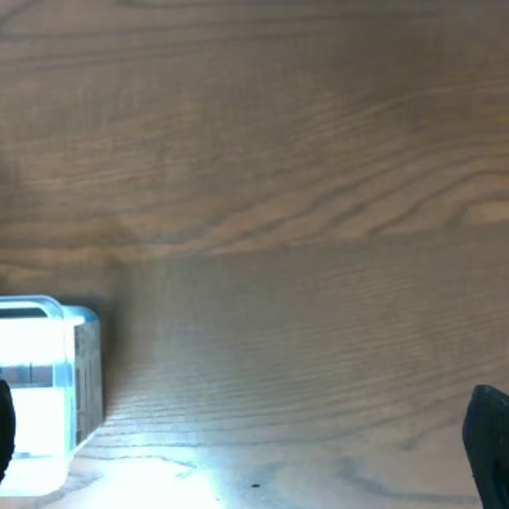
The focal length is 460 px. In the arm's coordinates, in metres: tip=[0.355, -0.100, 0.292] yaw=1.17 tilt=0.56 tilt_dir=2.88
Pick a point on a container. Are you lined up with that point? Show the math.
Container: pixel (23, 340)
Spot straight below the gripper: (270, 339)
Offset right in the picture ~ -0.203 m
Offset up in the picture ~ -0.001 m
Picture right, in the arm's axes = (cos(yaw), sin(yaw)) = (cos(1.17), sin(1.17)) = (0.390, 0.921)
Picture up, in the arm's axes = (-sin(yaw), cos(yaw)) = (-0.921, 0.390)
Move = offset right * picture right + offset up * picture up = -0.203 * (0.390, 0.921) + (-0.001) * (-0.921, 0.390) = (-0.078, -0.187) m
Goal = tip + move = (0.355, -0.100) + (-0.078, -0.187) = (0.277, -0.287) m
Distance to move = sqrt((-0.078)**2 + (-0.187)**2) = 0.203 m
Lined up (within 0.02 m)? 0.203 >= 0.02, so no
